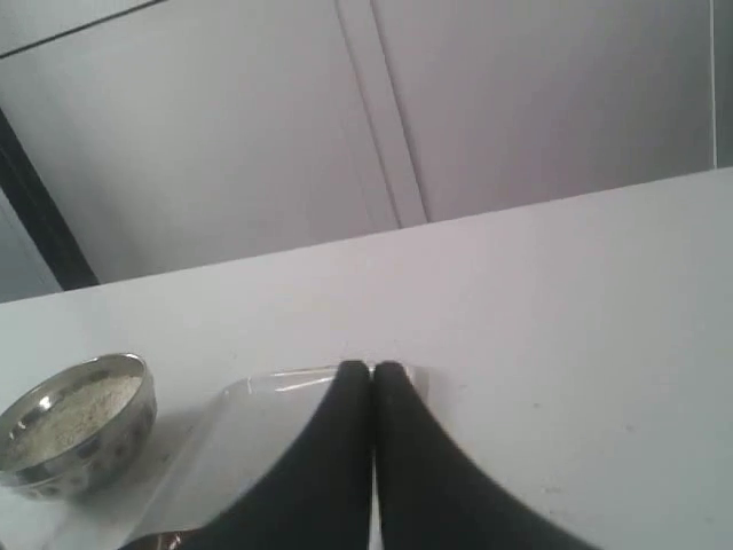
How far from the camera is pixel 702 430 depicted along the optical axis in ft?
1.090

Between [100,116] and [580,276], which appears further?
[100,116]

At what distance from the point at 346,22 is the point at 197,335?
0.581 metres

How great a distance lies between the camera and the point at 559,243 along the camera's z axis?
570 millimetres

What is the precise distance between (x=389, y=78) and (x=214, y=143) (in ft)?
1.241

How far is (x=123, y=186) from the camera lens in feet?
3.997

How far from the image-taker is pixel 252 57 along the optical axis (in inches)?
40.03

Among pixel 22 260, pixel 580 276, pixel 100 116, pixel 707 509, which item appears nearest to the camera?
pixel 707 509

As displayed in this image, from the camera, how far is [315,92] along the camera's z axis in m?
1.023

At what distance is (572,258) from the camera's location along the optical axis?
538 millimetres

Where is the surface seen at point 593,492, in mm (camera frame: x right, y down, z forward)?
(129, 136, 321)

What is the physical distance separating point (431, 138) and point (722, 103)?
0.462 meters

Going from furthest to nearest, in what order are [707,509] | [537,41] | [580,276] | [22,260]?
[22,260] > [537,41] > [580,276] > [707,509]

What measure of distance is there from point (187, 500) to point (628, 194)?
20.48 inches

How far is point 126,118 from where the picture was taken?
113.4 cm

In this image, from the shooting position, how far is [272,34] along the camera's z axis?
3.247 ft

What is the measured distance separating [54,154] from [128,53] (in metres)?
0.314

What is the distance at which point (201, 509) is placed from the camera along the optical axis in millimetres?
431

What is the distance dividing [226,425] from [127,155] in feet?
2.744

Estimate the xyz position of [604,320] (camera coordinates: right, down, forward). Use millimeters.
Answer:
(188, 55, 446)

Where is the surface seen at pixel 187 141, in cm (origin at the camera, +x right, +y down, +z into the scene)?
(-35.4, -21.7, 113.0)

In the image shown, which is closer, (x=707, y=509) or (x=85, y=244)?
(x=707, y=509)

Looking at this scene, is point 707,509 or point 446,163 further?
point 446,163
